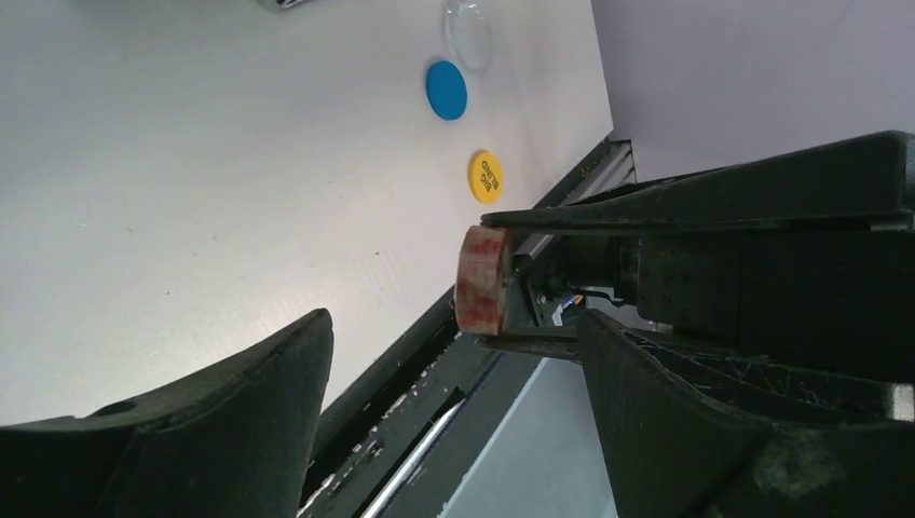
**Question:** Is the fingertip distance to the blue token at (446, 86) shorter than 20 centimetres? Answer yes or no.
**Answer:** no

